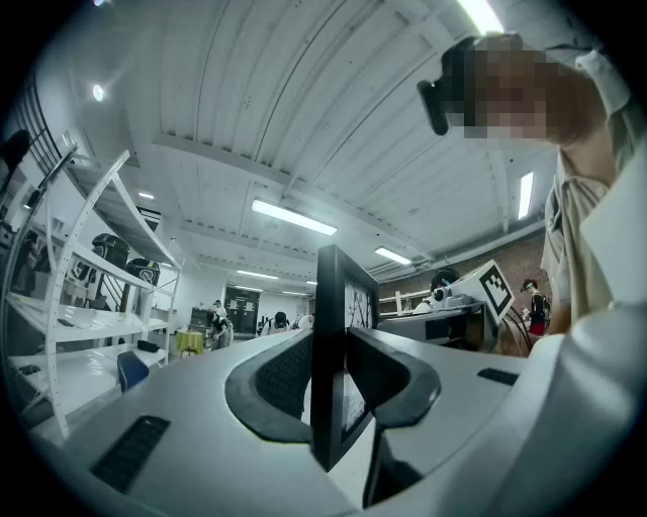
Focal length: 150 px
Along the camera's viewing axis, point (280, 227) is 282 cm out.
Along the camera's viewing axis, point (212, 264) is 423 cm out.
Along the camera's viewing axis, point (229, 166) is 133 cm out.
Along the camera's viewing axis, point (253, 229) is 288 cm out.
